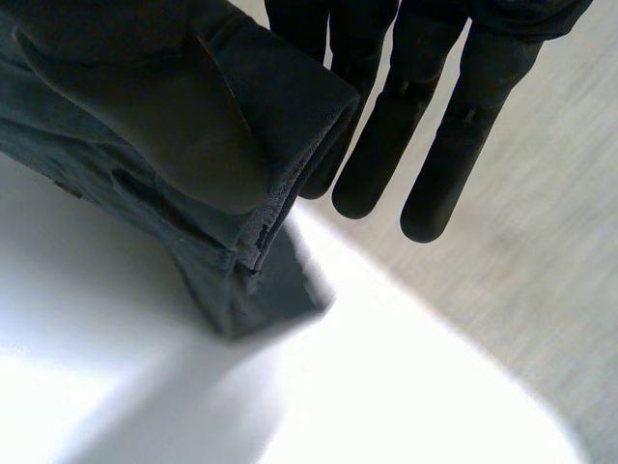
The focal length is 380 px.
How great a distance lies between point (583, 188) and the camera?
504mm

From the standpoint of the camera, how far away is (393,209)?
0.607m

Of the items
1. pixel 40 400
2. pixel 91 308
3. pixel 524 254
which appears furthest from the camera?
pixel 524 254

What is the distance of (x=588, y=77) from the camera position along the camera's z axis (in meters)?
0.480

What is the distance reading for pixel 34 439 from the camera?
0.614 ft

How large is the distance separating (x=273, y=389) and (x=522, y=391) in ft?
1.583

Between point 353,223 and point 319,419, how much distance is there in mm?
379

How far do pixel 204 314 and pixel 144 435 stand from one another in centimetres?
10.3

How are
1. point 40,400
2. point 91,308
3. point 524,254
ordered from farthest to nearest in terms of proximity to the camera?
point 524,254 > point 91,308 > point 40,400

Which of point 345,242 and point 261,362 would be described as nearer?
point 261,362

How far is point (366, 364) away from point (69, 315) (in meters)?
0.276

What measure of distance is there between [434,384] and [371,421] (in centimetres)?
14.9

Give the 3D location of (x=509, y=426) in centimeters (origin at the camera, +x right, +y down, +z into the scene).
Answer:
(25.4, 24.7, 47.0)

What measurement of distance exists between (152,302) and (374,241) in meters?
0.415

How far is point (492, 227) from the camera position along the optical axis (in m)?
0.556

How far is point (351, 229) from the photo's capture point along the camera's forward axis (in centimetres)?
63.9

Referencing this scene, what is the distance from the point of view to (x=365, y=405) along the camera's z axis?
34.2cm

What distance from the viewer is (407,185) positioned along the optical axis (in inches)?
23.29

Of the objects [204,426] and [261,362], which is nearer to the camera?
[204,426]

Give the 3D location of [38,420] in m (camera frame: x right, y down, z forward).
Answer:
(-0.138, 0.098, 0.194)

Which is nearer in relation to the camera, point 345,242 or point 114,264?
point 114,264

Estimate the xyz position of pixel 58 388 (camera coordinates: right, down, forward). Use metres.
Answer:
(-0.137, 0.089, 0.210)

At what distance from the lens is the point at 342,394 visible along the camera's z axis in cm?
33.5
